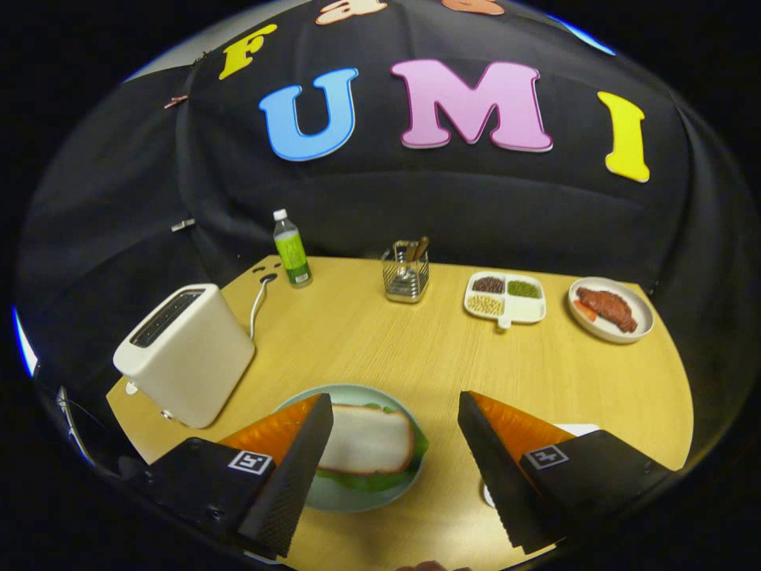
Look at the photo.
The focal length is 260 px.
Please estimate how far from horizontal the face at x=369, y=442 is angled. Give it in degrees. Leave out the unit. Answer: 4
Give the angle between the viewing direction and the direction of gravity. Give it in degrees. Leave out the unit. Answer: 58
